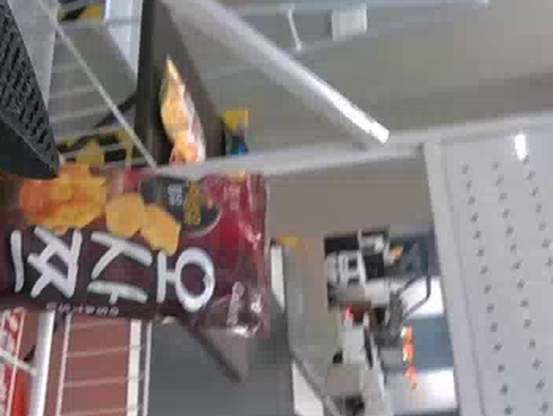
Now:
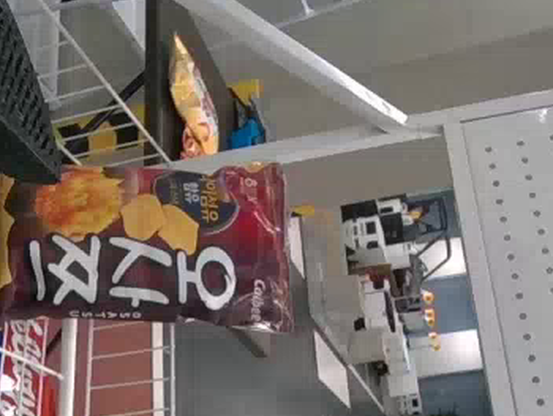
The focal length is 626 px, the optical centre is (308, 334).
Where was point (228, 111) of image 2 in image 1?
[216, 137]
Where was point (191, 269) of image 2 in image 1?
[171, 269]
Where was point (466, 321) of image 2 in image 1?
[443, 360]
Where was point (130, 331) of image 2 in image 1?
[106, 331]
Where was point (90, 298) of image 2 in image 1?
[68, 291]
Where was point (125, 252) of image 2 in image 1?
[106, 248]
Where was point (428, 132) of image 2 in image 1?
[408, 150]
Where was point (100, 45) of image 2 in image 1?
[93, 67]
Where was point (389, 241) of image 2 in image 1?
[370, 277]
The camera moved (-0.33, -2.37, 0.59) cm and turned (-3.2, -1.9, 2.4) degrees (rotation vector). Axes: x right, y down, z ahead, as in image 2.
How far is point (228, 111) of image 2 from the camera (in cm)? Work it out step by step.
Same point in image 1: (216, 137)
Lens distortion: small
Corrected for the turn = (216, 137) rotated by (3.2, 1.9, -2.4) degrees = (227, 103)
Shift in y = 103 - 111 = -8 px, too small to triangulate
Depth by eye ≈ 181.6 cm
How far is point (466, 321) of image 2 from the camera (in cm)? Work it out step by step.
Same point in image 1: (443, 360)
Lens distortion: small
Corrected for the turn = (443, 360) rotated by (3.2, 1.9, -2.4) degrees = (465, 319)
Shift in y = 319 - 321 = -2 px, too small to triangulate
Depth by eye ≈ 863.8 cm
